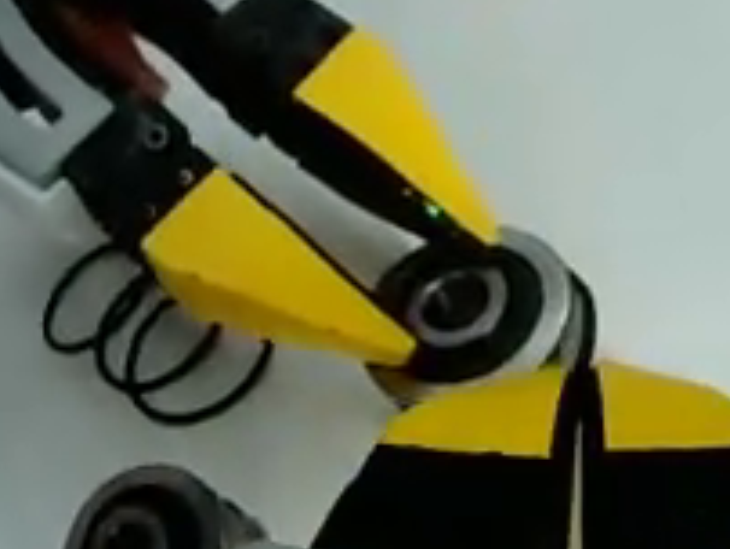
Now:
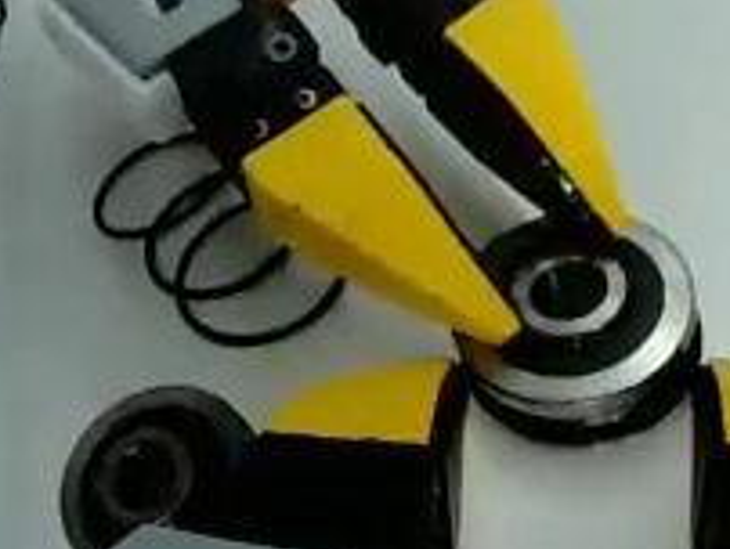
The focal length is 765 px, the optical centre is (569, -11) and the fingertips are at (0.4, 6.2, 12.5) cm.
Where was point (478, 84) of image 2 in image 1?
[334, 135]
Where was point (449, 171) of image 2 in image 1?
[331, 220]
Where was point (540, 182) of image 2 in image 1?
[409, 212]
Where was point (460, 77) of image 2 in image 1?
[317, 131]
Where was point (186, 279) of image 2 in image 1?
[135, 374]
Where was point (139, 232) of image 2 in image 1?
[86, 342]
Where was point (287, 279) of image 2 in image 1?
[222, 353]
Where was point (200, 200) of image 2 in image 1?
[134, 300]
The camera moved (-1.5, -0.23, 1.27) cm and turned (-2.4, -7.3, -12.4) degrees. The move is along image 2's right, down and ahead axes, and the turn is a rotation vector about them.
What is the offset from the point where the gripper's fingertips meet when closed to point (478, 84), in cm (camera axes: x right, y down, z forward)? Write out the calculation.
Match in image 1: (334, 135)
Lens distortion: too large to triangulate
Estimated depth ≈ 13.2 cm
Right of the camera = (x − centre x) × depth ÷ focal length = (478 − 569) × 13.2 ÷ 765 = -1.6 cm
Down from the camera = (y − centre y) × depth ÷ focal length = (84 − (-11)) × 13.2 ÷ 765 = 1.6 cm
Offset = (right, down, depth) − fingertips = (-1.6, 1.6, 13.2) − (0.4, 6.2, 12.5) = (-2.0, -4.6, 0.7) cm
Is that point where the fingertips would close? no
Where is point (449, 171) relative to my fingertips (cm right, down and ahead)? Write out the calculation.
Match in image 1: (331, 220)
Lens distortion: too large to triangulate
Estimated depth ≈ 17.8 cm
Right of the camera ≈ -2.9 cm
Down from the camera ≈ 4.4 cm
Offset = (right, down, depth) − fingertips = (-2.9, 4.4, 17.8) − (0.4, 6.2, 12.5) = (-3.3, -1.8, 5.3) cm
Is that point where the fingertips would close? no
